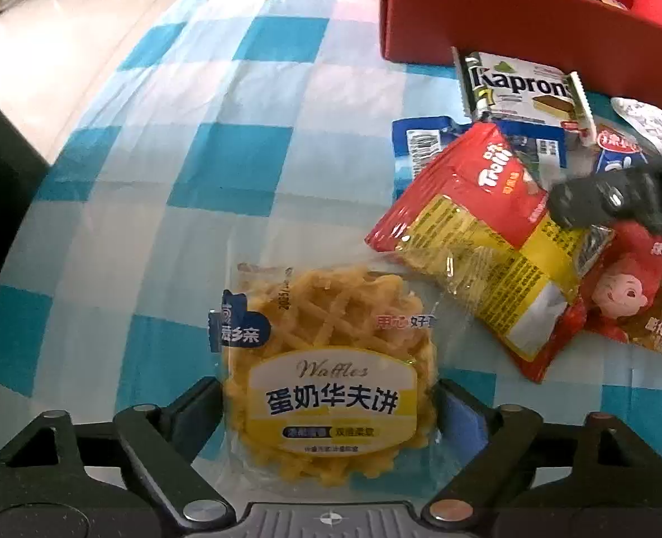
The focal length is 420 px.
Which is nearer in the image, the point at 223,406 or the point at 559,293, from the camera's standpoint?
the point at 223,406

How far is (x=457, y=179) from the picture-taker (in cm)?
16.5

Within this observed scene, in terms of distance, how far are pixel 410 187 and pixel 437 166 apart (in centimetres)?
1.5

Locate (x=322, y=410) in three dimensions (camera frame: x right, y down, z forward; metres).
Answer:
(-0.003, 0.041, 0.116)

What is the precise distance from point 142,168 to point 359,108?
125 mm

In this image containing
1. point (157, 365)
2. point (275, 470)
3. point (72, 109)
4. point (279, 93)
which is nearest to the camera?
point (275, 470)

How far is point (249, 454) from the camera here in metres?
0.113

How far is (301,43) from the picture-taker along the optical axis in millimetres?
246

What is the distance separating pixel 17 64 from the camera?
792 millimetres

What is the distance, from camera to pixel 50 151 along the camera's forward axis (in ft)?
2.048

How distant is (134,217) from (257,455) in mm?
145

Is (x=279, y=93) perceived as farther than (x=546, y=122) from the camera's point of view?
Yes

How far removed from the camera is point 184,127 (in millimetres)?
221

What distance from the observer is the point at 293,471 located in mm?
113

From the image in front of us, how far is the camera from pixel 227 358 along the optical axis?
0.119m

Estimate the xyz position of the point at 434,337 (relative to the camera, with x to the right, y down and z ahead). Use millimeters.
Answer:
(43, 28, 169)

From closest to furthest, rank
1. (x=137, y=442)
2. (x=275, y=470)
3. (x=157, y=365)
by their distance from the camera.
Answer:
(x=137, y=442), (x=275, y=470), (x=157, y=365)

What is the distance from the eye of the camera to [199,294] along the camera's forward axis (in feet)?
0.597

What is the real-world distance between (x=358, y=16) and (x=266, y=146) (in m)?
0.136

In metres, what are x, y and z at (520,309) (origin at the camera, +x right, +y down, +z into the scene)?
(0.075, 0.015, 0.153)

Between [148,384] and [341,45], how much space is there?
227mm

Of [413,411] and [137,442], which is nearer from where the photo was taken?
[137,442]
